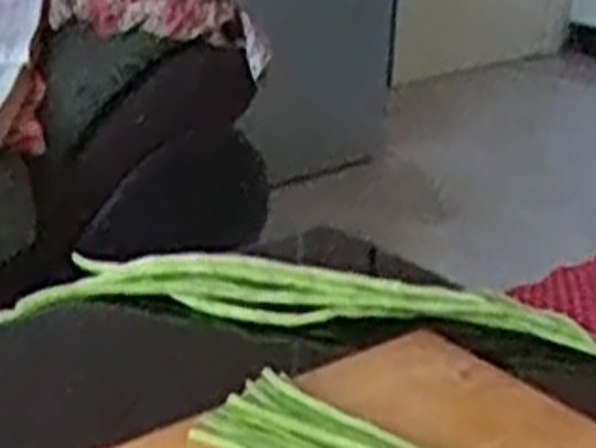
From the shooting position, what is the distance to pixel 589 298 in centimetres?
123.6

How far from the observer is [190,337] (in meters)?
0.901

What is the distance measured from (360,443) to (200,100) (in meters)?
0.777

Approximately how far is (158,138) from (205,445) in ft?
2.377

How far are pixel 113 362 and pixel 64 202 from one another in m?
0.501

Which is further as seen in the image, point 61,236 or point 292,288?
point 61,236

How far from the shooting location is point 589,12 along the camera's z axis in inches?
107.99

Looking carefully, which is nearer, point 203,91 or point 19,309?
point 19,309

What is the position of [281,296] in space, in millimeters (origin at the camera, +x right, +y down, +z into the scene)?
(-13, 54, 867)

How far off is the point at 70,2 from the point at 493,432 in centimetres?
86.5

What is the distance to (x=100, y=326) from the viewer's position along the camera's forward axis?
0.906 meters

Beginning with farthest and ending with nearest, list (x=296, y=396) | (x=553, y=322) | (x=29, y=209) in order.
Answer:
1. (x=29, y=209)
2. (x=553, y=322)
3. (x=296, y=396)

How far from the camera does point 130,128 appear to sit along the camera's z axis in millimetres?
1367

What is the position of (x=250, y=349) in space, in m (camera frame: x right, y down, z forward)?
(-0.036, 0.096, 0.893)

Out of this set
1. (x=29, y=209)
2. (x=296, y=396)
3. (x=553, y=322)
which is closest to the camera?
(x=296, y=396)

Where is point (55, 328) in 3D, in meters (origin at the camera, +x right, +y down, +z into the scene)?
(-0.189, 0.081, 0.904)

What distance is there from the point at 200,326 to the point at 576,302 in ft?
1.642

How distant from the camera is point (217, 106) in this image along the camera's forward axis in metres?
1.397

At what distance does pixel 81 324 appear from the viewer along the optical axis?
0.905m

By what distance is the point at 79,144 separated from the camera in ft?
4.493

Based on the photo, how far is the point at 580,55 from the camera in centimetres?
272.1

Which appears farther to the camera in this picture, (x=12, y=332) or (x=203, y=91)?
(x=203, y=91)

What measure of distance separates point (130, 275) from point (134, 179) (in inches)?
18.77
